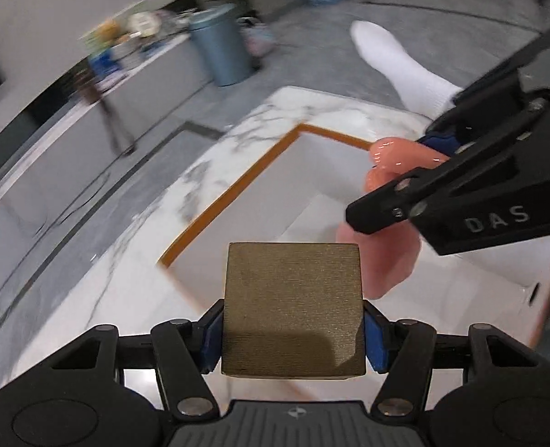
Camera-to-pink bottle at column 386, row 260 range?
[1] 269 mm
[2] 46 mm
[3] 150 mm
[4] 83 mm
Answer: [3]
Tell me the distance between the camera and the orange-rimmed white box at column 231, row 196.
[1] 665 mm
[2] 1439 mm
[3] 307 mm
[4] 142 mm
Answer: [3]
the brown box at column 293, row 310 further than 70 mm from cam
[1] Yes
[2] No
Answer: [1]
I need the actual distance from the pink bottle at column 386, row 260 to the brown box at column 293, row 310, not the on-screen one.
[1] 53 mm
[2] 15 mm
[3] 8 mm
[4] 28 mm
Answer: [1]
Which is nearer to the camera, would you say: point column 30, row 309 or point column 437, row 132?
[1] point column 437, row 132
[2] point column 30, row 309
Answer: [1]
